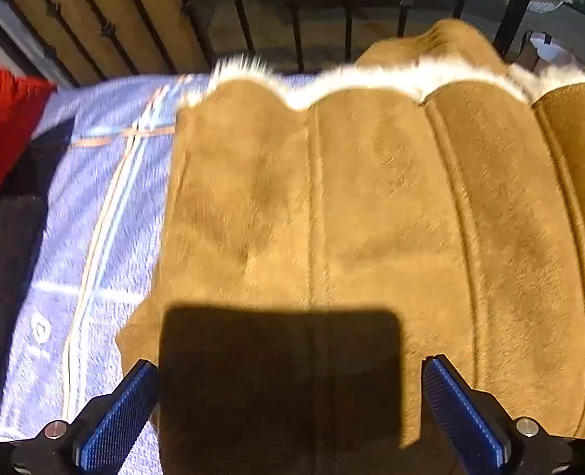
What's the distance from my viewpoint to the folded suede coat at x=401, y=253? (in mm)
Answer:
143 mm
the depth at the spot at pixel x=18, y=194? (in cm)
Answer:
26.5 cm
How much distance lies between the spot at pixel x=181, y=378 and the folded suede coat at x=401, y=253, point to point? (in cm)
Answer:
10.7 cm
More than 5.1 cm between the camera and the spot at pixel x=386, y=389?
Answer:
yes
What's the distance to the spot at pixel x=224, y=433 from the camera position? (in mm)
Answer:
106 mm
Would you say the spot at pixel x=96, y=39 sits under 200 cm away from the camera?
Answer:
yes
